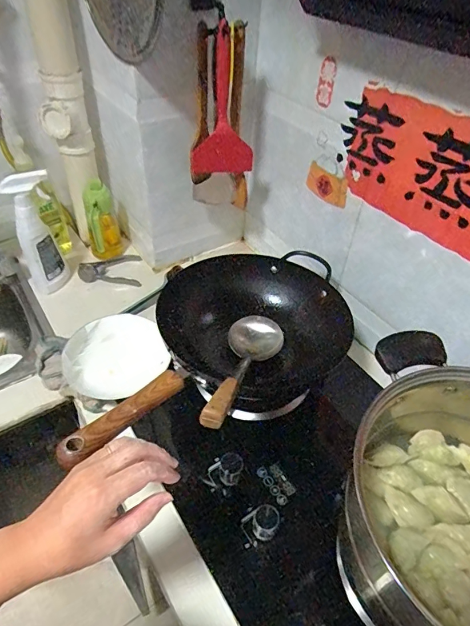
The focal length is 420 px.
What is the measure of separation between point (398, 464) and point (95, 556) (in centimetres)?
39.3

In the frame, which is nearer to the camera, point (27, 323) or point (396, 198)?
point (396, 198)

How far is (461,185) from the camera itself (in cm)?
59.3

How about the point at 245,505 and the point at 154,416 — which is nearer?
the point at 245,505

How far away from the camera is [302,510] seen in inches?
24.75

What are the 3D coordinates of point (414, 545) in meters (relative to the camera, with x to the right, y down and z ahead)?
(0.210, 0.271, 0.487)

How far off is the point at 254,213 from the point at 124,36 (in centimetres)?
46.8

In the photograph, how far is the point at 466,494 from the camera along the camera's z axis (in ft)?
1.741

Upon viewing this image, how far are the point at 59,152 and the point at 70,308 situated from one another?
36.7 cm

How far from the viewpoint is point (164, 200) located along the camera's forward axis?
95.8cm

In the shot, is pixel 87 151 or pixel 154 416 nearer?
pixel 154 416

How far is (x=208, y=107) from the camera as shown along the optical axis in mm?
802

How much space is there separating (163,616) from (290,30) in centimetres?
146.5

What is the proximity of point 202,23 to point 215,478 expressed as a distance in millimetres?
758

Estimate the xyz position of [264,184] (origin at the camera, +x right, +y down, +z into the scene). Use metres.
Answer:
(0.069, -0.303, 0.981)

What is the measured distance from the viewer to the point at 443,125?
0.588 metres

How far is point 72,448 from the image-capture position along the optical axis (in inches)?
17.72

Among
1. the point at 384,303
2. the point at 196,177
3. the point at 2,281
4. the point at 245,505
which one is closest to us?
the point at 245,505

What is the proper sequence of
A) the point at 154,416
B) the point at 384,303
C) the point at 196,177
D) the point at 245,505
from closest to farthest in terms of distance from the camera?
the point at 245,505
the point at 154,416
the point at 384,303
the point at 196,177

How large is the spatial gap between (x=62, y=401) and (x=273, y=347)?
15.69 inches

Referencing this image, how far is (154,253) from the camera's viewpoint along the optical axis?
3.509 feet

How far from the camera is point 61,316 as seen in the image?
3.365ft

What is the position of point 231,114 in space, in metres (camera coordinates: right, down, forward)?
(-0.007, -0.380, 0.798)
